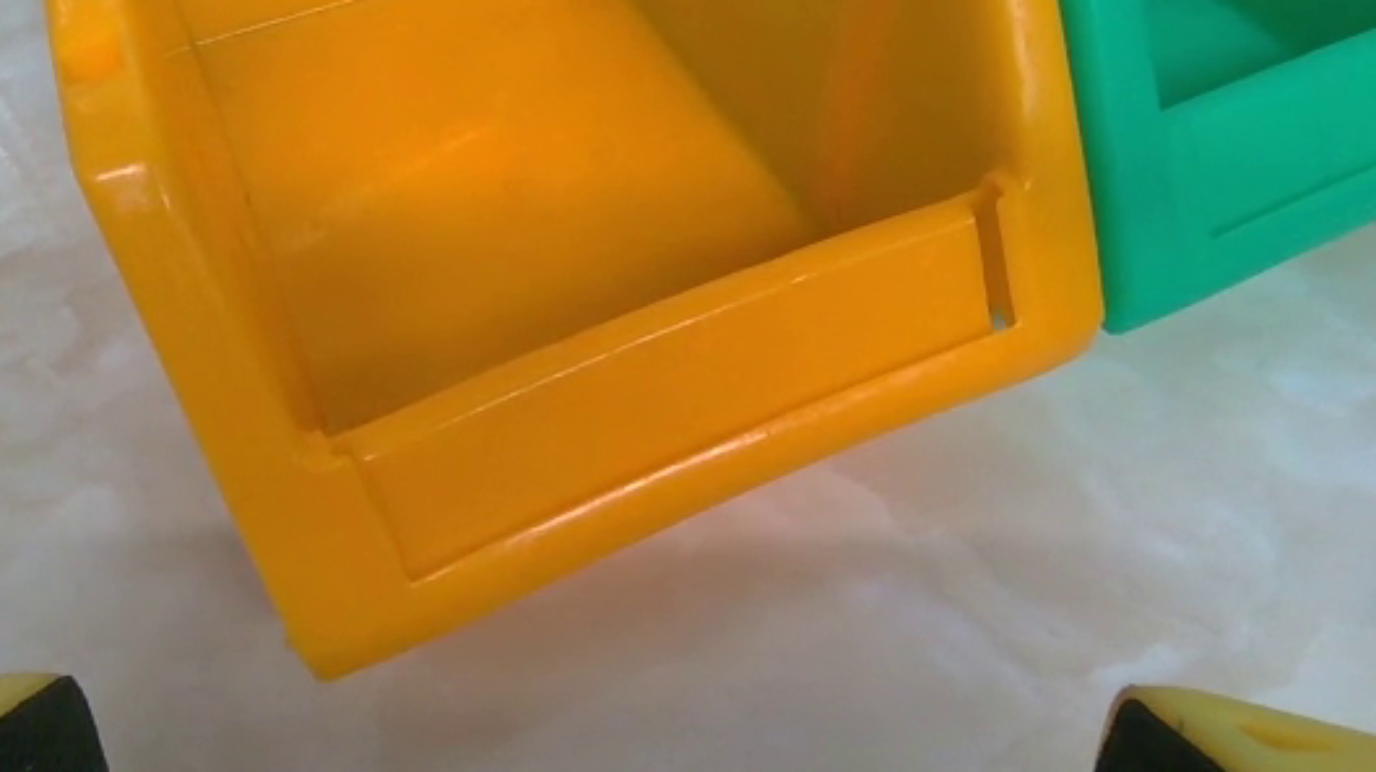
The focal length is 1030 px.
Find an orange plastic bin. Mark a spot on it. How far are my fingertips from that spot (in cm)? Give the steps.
Where the fingertips would meet: at (589, 732), depth ≈ 9.4 cm
Orange plastic bin: at (573, 123), depth ≈ 22.0 cm
Ahead = object depth − fingertip depth = 22.0 − 9.4 = 12.6 cm
Right of the fingertips ≈ -0.2 cm
Down from the fingertips ≈ -8.5 cm
Distance = √(ahead² + right² + down²) = √(12.6² + (-0.2)² + (-8.5)²) = 15.2 cm
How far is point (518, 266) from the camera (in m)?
0.197
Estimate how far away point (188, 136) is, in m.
0.141
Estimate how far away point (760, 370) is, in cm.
13.5
